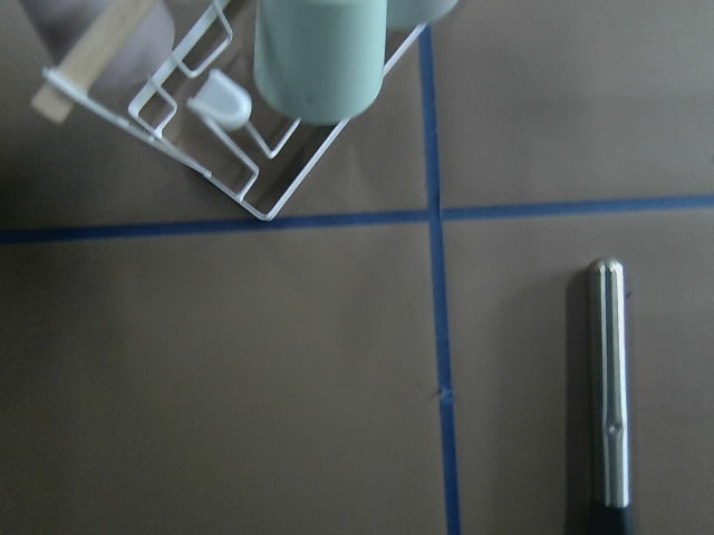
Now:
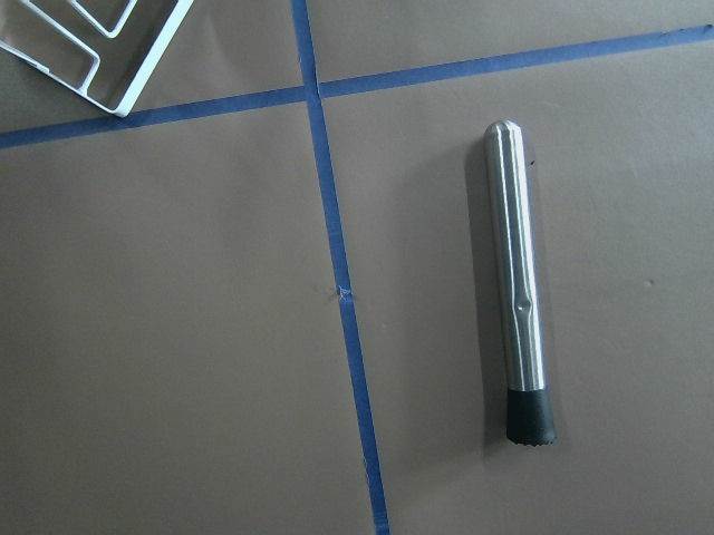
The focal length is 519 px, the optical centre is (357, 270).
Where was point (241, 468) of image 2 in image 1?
out of view
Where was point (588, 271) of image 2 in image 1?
[673, 400]
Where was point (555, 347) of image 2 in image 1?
[636, 467]
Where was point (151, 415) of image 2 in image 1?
[258, 487]
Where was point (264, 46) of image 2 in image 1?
[398, 172]
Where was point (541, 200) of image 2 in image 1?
[634, 330]
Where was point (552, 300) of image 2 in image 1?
[637, 423]
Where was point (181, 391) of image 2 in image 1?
[287, 469]
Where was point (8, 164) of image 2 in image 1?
[165, 251]
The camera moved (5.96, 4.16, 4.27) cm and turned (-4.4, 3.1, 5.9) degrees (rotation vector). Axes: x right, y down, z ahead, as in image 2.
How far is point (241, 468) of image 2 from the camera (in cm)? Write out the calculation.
Match in image 1: out of view, so can't triangulate
Depth ≈ 35.4 cm
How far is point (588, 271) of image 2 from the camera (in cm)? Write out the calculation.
Match in image 1: (673, 400)
Lens distortion: small
Without the rotation = (673, 400) rotated by (4.4, -3.1, -5.9) degrees = (641, 325)
Parallax in y = 325 - 271 = 54 px
Pixels from centre = 325 - 270 = 55 px
Depth = (focal length × move down - pixels from centre × move ahead) / parallax = (519 × 4.16 - 55 × 4.27) / 54 = (2159.04 - 234.85) / 54 = 1924.19 / 54 = 35.6 cm
